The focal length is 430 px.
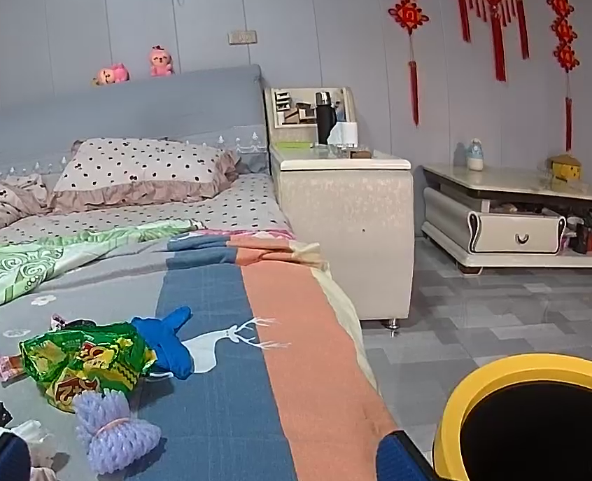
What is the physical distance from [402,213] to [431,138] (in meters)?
1.334

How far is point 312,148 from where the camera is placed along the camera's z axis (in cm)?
190.4

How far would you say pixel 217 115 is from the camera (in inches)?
82.40

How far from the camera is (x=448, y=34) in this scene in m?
2.367

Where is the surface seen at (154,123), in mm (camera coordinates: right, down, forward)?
(-686, -613, 2055)

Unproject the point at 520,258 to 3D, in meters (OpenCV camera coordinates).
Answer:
(1.191, 0.046, 2.042)

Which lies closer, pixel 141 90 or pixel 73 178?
pixel 73 178

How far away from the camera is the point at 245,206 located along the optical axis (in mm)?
1382

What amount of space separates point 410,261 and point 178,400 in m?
1.216

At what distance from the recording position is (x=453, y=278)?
2039mm

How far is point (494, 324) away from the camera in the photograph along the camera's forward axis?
62.51 inches

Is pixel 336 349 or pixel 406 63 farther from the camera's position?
pixel 406 63

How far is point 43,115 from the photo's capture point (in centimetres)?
205.3

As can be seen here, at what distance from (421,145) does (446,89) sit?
1.315 feet

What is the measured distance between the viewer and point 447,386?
3.964 feet

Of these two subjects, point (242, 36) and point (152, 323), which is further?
point (242, 36)

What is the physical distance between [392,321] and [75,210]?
4.380 feet
